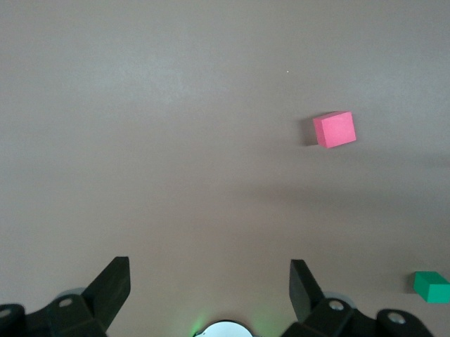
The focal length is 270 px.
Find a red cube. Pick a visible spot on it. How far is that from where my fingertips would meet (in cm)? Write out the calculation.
Where the fingertips would meet: pixel (210, 274), depth ≈ 16.4 cm
Red cube: pixel (334, 130), depth ≈ 53.7 cm
Ahead = object depth − fingertip depth = 53.7 − 16.4 = 37.3 cm
Right of the fingertips ≈ 22.2 cm
Down from the fingertips ≈ -14.4 cm
Total distance = √(ahead² + right² + down²) = √(37.3² + 22.2² + (-14.4)²) = 45.7 cm
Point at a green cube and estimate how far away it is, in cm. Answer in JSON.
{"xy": [430, 286], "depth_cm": 62.6}
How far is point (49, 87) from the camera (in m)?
0.60
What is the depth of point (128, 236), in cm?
67.6
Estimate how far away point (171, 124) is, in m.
0.61
